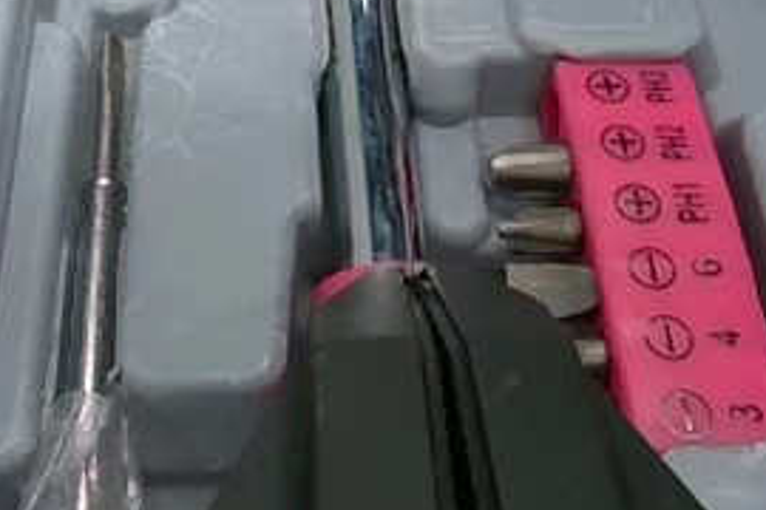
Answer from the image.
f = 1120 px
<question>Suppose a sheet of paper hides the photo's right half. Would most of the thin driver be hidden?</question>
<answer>No</answer>
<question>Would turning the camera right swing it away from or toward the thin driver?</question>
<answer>Away from</answer>
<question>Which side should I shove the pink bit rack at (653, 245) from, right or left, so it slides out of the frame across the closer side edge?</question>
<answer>Left</answer>
